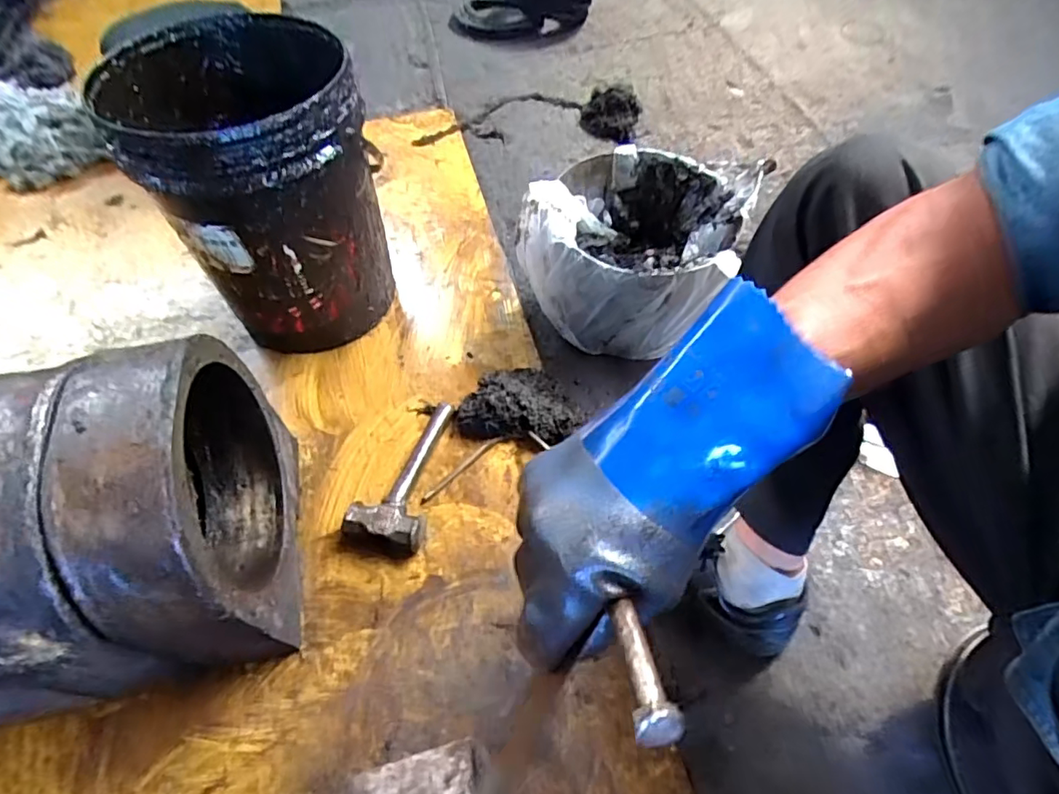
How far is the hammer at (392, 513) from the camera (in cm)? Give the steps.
Opposite edges: (442, 402), (401, 558)
Real size parallel to the image plane ≈ 21.9 cm
Size in pixels = sqrt((442 - 401)^2 + (558 - 402)^2) = 161 px
Focal length ≈ 560 px
Distance = focal length * real size / size in pixels = 560 * 21.9 / 161 = 76.2 cm
